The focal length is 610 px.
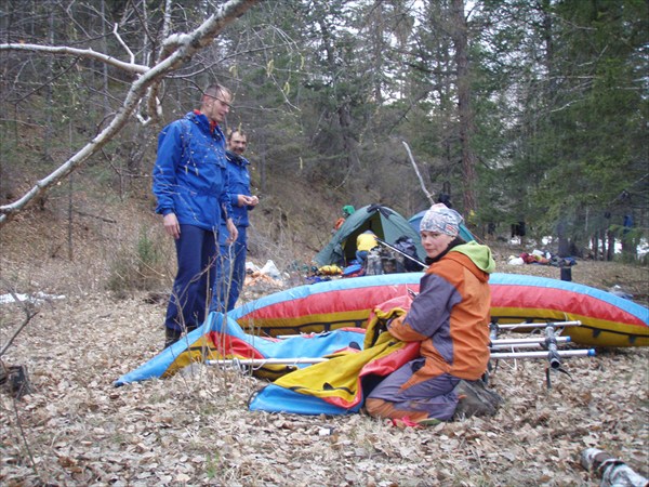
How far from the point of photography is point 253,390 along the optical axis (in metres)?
3.75

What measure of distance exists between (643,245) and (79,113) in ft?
28.1

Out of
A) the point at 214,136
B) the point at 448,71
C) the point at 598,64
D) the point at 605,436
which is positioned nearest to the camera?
the point at 605,436

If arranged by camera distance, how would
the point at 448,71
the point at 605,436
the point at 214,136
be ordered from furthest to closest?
the point at 448,71, the point at 214,136, the point at 605,436

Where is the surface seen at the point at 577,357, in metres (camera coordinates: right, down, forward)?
(2.08, 0.94, 5.04)

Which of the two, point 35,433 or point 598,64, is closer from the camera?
point 35,433

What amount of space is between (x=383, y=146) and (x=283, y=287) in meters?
13.9

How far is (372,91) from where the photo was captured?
18.0 ft

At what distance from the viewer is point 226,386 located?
365 cm

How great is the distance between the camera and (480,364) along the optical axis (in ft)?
11.6

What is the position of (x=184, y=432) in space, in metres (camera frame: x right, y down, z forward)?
(-0.71, 0.95, 3.09)

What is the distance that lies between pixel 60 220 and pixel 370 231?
22.8 ft

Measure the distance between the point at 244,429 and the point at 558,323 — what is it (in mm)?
3057

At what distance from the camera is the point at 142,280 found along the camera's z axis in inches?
317

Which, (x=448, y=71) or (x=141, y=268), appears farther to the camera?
(x=448, y=71)

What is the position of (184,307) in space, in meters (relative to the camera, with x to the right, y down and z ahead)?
(-1.03, 0.47, 4.50)

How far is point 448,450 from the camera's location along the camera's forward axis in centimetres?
304

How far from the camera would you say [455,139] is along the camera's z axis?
736 inches

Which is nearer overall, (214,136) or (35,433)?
(35,433)

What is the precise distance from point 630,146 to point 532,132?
498 centimetres

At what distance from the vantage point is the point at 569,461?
9.57ft

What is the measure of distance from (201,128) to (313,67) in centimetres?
196

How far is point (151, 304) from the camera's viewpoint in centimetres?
730
